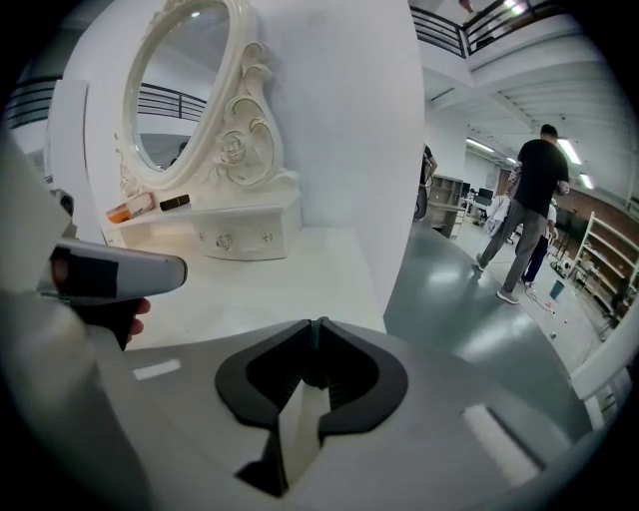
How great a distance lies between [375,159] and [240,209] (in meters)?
0.288

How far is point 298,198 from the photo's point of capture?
11.05 inches

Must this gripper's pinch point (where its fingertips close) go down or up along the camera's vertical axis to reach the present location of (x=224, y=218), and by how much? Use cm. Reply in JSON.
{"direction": "up", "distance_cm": 9.8}

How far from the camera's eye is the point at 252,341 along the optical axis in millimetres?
68

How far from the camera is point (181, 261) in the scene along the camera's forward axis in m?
0.230

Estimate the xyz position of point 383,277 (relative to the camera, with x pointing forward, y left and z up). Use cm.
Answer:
(43.8, -20.0, -8.4)

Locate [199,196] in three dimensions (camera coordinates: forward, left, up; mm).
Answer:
(307, 296, 135)

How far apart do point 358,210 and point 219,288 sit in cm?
31.8

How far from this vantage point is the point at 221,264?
0.741 feet

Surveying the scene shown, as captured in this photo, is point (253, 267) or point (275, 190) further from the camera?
point (275, 190)

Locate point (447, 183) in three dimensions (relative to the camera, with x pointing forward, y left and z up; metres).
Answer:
(2.384, -2.646, 1.380)

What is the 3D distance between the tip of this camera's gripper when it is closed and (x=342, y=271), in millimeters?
118

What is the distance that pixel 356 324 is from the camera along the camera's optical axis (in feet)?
0.452

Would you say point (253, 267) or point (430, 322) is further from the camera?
point (430, 322)

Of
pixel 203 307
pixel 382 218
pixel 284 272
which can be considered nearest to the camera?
pixel 203 307

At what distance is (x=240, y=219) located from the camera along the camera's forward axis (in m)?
0.196

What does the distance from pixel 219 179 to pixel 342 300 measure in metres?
0.350

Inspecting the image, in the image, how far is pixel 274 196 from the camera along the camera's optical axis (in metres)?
0.253

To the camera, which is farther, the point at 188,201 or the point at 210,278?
the point at 188,201

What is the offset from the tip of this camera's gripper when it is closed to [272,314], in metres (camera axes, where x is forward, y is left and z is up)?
(0.041, 0.041, -0.014)

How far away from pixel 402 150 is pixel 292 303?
0.373 m

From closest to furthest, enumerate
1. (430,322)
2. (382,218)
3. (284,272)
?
(284,272) → (382,218) → (430,322)

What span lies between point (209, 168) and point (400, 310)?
141.3cm

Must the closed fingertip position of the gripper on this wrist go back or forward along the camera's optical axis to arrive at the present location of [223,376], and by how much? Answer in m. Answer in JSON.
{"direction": "back", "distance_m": 0.066}

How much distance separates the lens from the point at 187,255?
0.837 ft

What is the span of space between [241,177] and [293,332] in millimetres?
314

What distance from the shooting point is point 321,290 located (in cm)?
18.0
